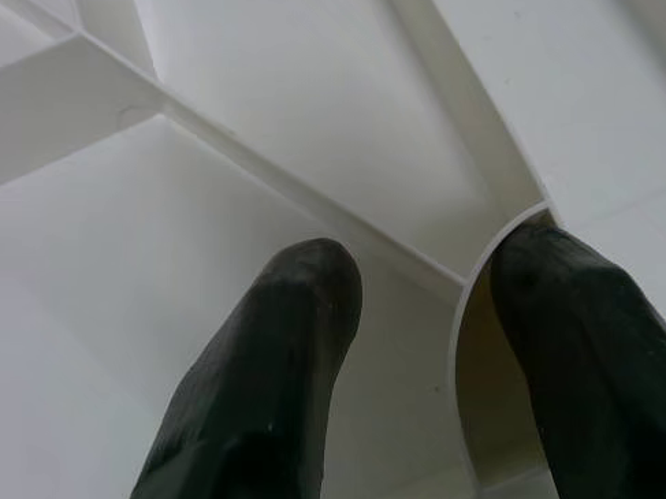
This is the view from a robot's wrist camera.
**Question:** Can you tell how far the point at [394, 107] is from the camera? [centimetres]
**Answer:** The depth is 14.7 centimetres.

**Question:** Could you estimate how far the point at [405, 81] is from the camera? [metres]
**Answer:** Roughly 0.144 metres from the viewpoint.

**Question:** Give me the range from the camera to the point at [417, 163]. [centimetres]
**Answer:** 14.2 centimetres, roughly.

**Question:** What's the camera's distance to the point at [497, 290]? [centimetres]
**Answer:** It's 8.4 centimetres away.

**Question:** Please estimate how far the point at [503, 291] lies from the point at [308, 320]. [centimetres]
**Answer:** ~2.9 centimetres

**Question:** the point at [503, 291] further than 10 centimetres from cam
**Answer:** no

